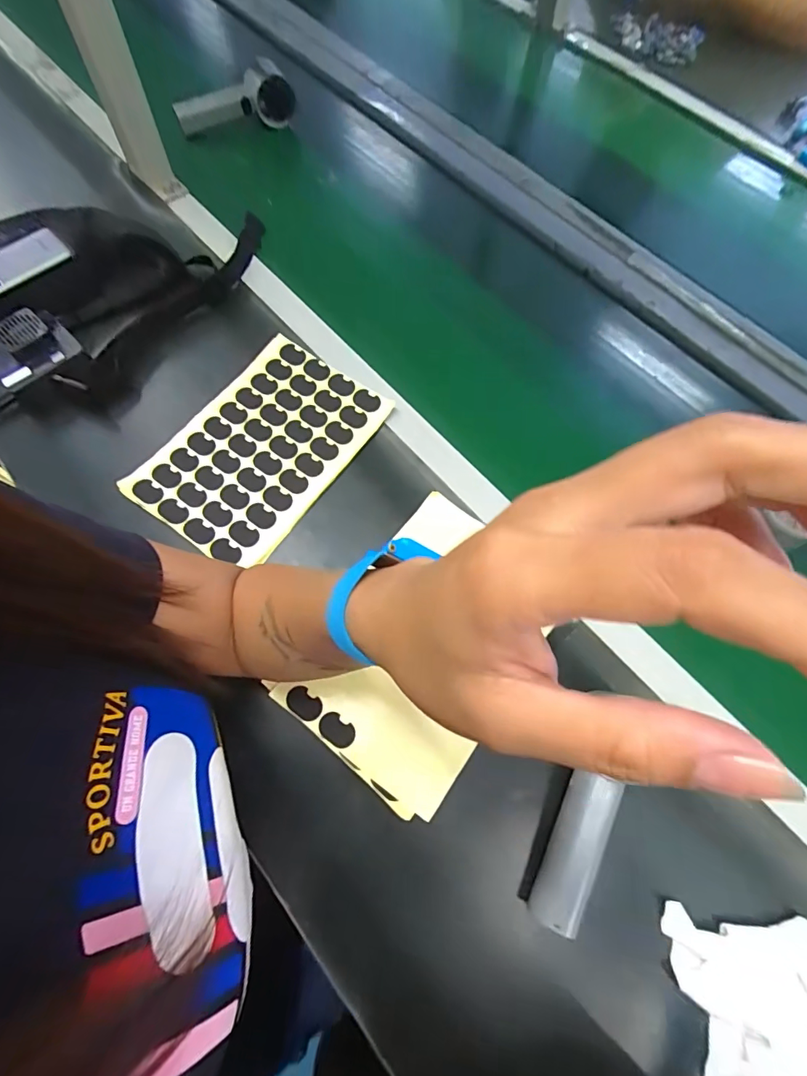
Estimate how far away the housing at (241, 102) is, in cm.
65.0
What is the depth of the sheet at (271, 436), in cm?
45.0
